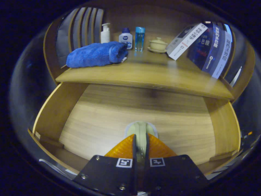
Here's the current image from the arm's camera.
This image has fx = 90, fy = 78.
Q1. Camera-to-spot at [86, 126] range?
A1. In this image, the depth of the spot at [86, 126] is roughly 21.6 centimetres.

Q2. Is the brown wooden countertop at [142, 73] nearer to the point the photo was taken from than the lidded beige ceramic cup at [157, 45]?
A2. Yes

Q3. Please tell me the depth of the folded blue towel at [96, 54] as seen from the camera.
A3. As far as I can tell, the folded blue towel at [96, 54] is 17.9 centimetres from the camera.

Q4. Does the spot at [130, 104] appear closer to the camera than the spot at [100, 73] in this picture?
A4. No

Q5. Work out how far the lidded beige ceramic cup at [157, 45] is from the brown wooden countertop at [142, 73].
A5. In the real scene, the lidded beige ceramic cup at [157, 45] and the brown wooden countertop at [142, 73] are separated by 21.5 centimetres, point to point.

Q6. Could you estimate how far the spot at [140, 110] is from the camera?
A6. The range from the camera to the spot at [140, 110] is 25.0 centimetres.

Q7. Find the depth of the spot at [134, 94].
A7. The image puts the spot at [134, 94] at a depth of 29.5 centimetres.

